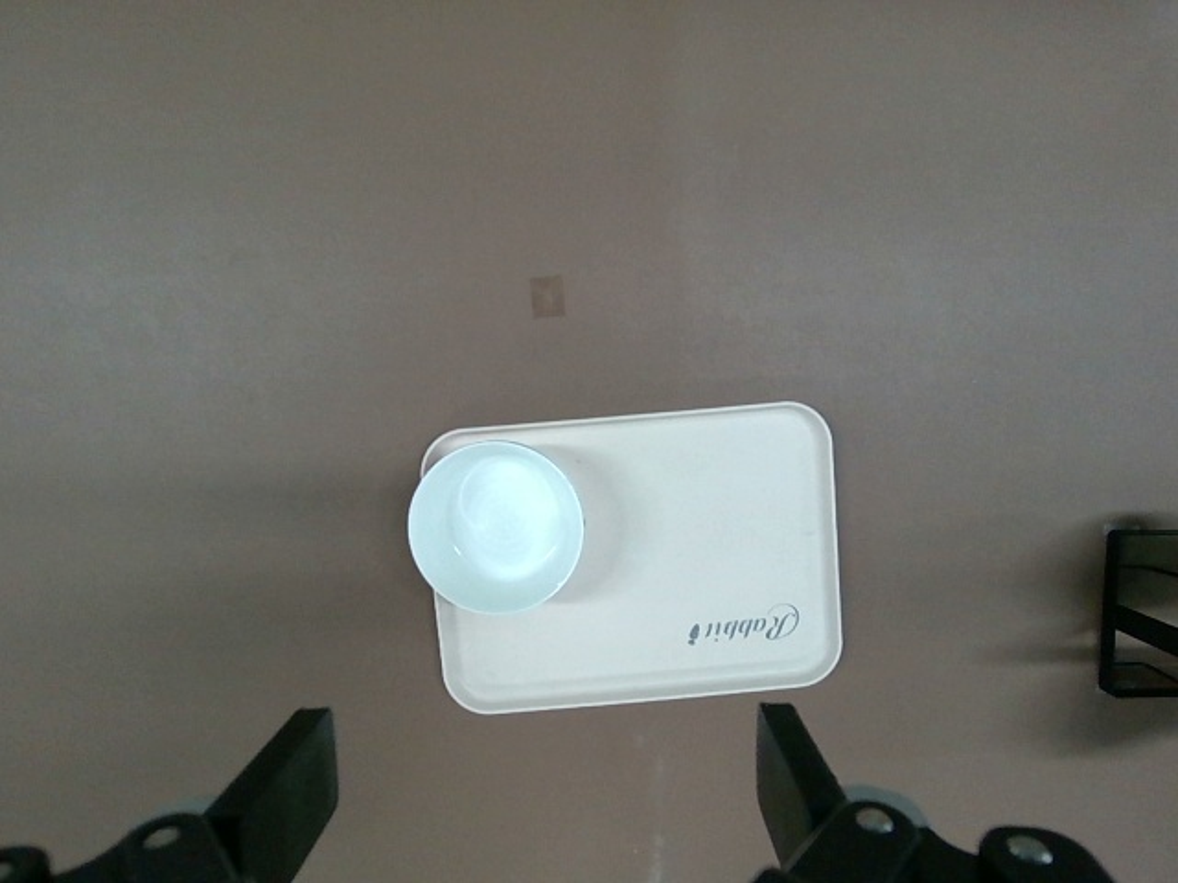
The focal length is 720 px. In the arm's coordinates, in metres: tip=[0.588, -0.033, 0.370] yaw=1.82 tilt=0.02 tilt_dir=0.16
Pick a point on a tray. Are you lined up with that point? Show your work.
Tray: pixel (702, 593)
Where the gripper would land: (582, 479)
Error right in the picture ≈ 0.091 m
Error up in the picture ≈ -0.090 m
Picture right, in the arm's axes = (cos(yaw), sin(yaw)) = (cos(1.82), sin(1.82)) = (-0.247, 0.969)
Picture up, in the arm's axes = (-sin(yaw), cos(yaw)) = (-0.969, -0.247)
Move = error right × picture right + error up × picture up = 0.091 × (-0.247, 0.969) + (-0.090) × (-0.969, -0.247) = (0.065, 0.110) m
Goal = tip + move = (0.588, -0.033) + (0.065, 0.110) = (0.653, 0.077) m
Distance to move = √(0.065² + 0.110²) = 0.128 m
Lined up (within 0.02 m)? 0.128 ≥ 0.02, so no
